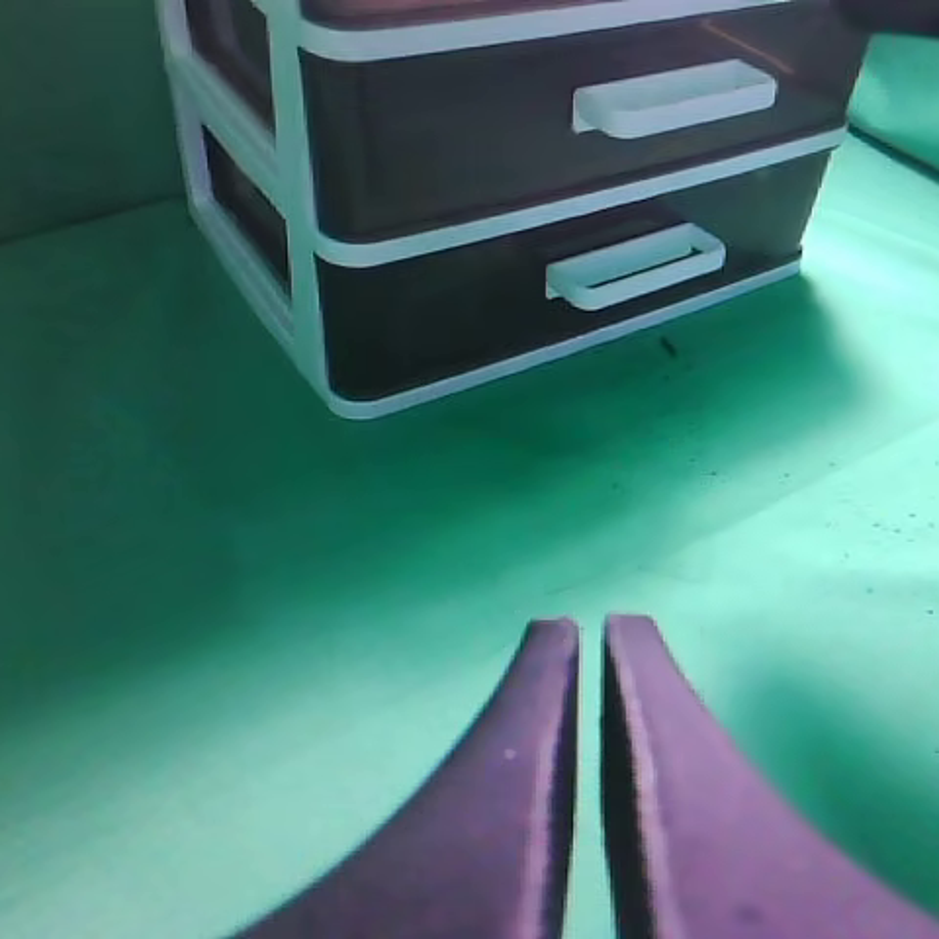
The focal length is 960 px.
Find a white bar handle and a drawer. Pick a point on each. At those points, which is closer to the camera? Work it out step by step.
White bar handle: at (611, 274), depth ≈ 50.4 cm
Drawer: at (450, 137), depth ≈ 41.0 cm
Comparison: 41.0 < 50.4
Answer: drawer
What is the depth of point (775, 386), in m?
0.550
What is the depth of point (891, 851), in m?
0.358
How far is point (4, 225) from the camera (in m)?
0.558
